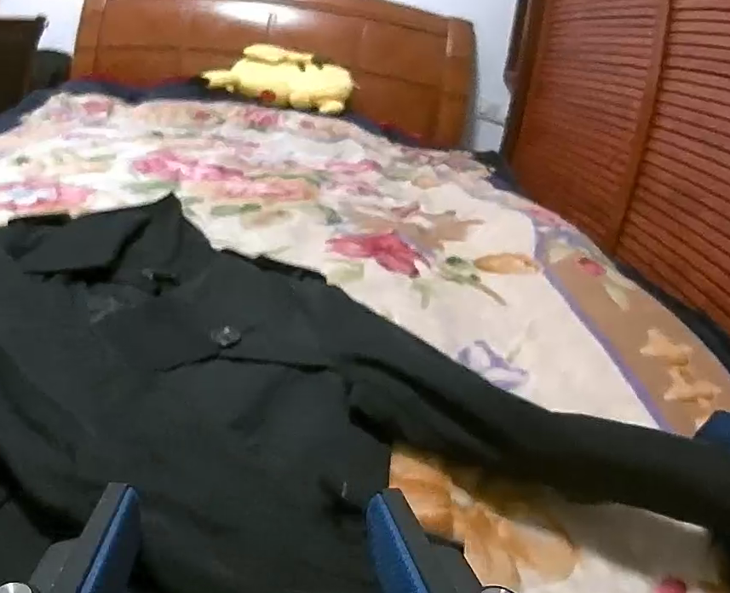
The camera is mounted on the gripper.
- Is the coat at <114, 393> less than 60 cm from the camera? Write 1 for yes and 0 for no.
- 1
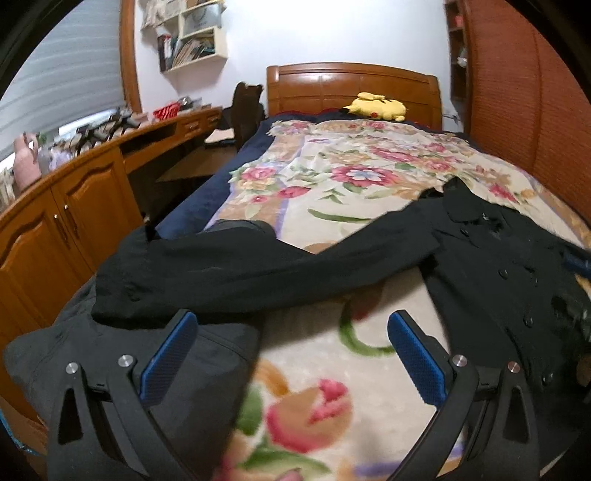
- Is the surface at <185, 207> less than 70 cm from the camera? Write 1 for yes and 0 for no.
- 1
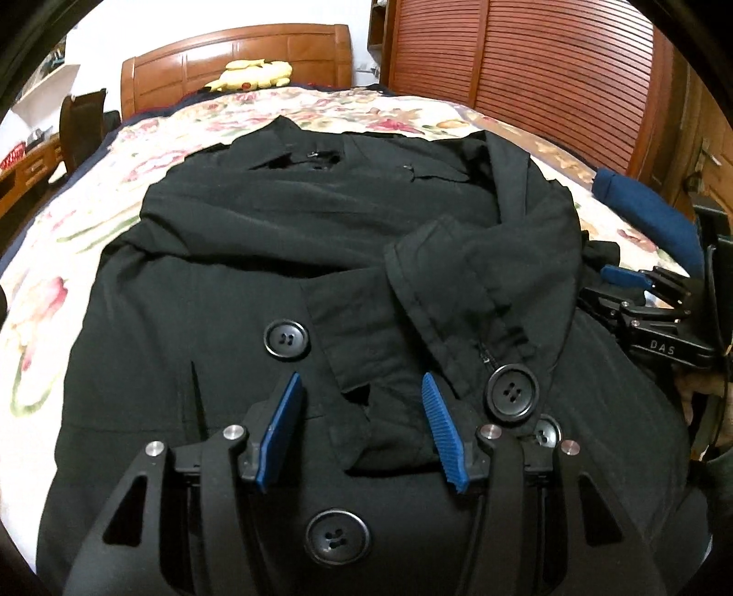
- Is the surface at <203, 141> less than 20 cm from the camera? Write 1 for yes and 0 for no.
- 0
